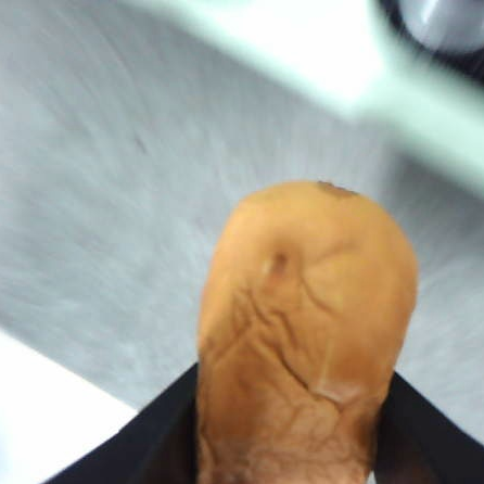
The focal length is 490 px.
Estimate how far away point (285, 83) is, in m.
0.203
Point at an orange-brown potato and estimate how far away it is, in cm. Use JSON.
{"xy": [308, 303], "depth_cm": 9.2}
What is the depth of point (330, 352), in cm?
9.1
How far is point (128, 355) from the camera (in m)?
0.273
